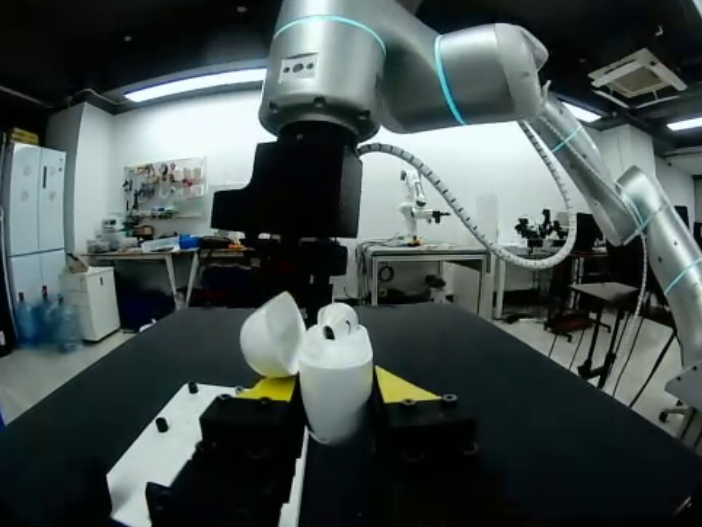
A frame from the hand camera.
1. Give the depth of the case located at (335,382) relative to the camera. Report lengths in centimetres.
approx. 9.8 centimetres
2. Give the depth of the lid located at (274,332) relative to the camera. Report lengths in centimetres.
approx. 10.9 centimetres
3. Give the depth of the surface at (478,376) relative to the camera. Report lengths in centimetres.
approx. 36.7 centimetres
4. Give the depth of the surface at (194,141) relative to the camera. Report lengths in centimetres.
approx. 292.2 centimetres
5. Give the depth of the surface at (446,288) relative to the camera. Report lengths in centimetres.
approx. 336.6 centimetres
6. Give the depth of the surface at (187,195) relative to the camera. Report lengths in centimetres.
approx. 296.1 centimetres
